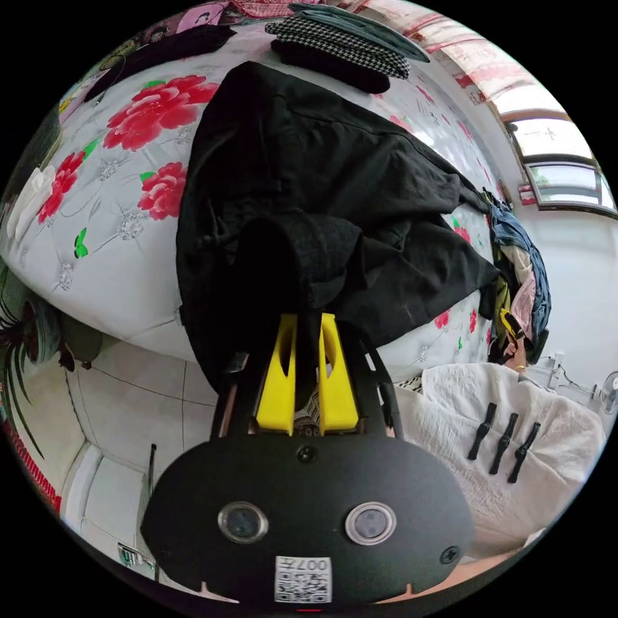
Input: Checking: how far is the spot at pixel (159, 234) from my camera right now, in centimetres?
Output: It's roughly 15.9 centimetres from the lens.
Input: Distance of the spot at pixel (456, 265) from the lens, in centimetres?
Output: Maybe 34.9 centimetres.
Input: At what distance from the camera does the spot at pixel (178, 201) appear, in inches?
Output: It's about 6.5 inches away.
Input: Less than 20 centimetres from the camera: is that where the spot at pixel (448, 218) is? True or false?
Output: False.
